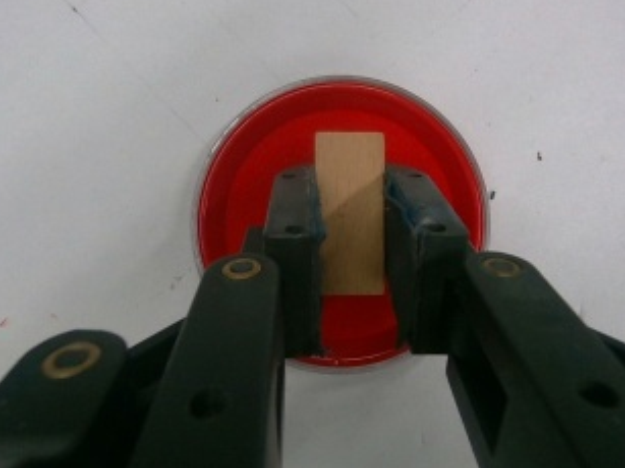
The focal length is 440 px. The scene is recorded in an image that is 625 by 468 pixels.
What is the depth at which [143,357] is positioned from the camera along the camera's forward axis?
0.230 feet

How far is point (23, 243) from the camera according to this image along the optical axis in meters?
0.135

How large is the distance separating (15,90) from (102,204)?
0.045m

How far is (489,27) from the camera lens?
0.423 ft

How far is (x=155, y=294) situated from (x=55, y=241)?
35 mm

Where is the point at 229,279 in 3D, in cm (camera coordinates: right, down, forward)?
(-1.4, 0.8, 7.5)

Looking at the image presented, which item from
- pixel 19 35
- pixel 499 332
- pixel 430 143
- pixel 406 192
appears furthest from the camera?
pixel 19 35

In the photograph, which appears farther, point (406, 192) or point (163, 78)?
point (163, 78)

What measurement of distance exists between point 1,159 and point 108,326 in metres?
0.061

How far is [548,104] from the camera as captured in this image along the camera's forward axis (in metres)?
0.128

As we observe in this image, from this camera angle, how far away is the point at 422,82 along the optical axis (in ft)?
0.426

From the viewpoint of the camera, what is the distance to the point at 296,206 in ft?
0.294

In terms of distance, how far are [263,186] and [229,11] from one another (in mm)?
57

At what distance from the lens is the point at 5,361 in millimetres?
135

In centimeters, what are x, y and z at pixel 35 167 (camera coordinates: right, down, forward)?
(-8.4, -2.0, 13.6)

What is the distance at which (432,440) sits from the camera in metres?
0.128

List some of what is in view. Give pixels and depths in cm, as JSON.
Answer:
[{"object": "round red dish", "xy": [243, 182], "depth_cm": 12.0}, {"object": "small wooden block", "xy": [349, 159], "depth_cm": 10.2}]

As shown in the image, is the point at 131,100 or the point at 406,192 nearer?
the point at 406,192
